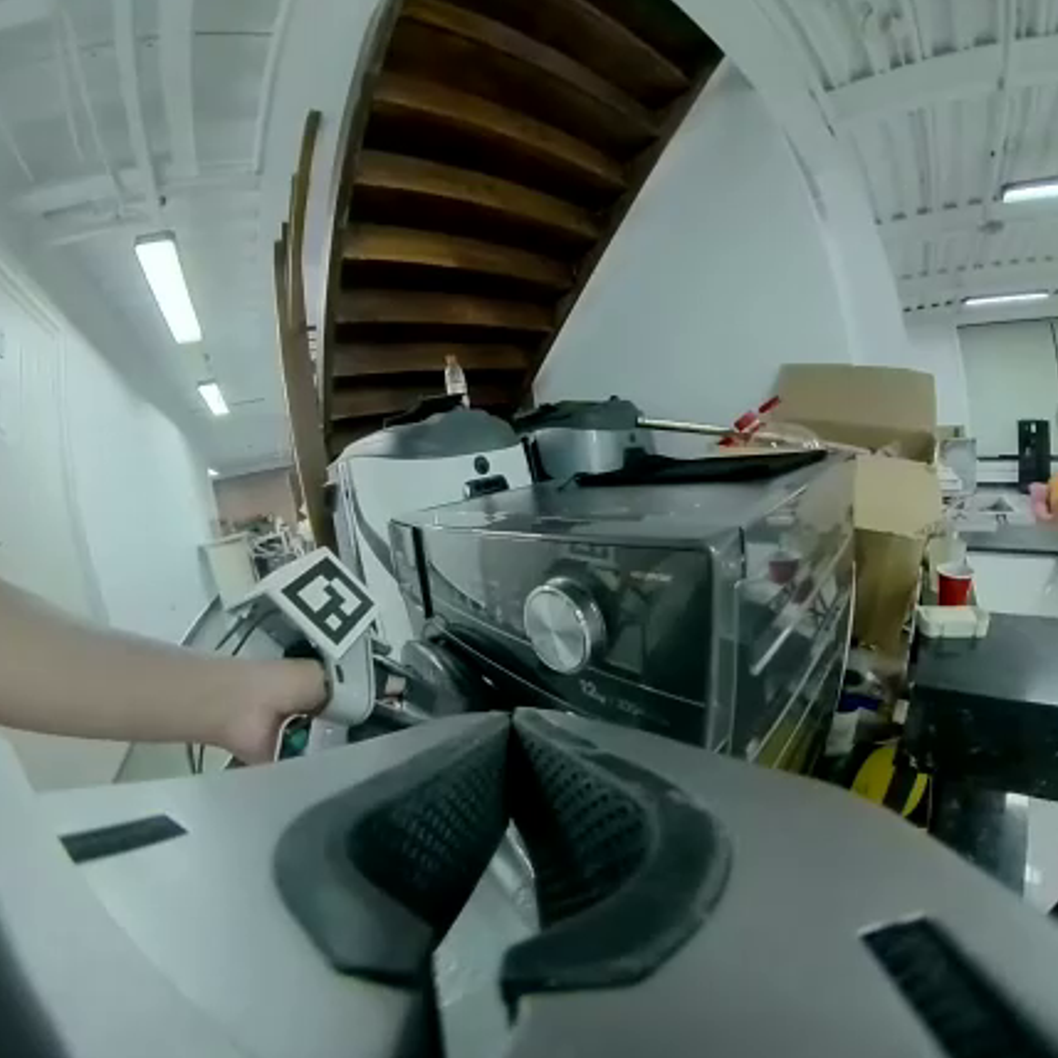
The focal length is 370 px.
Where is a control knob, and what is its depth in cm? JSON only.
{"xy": [567, 624], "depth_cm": 23.8}
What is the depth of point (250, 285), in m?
2.046
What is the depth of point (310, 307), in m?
1.661
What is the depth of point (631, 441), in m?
1.441
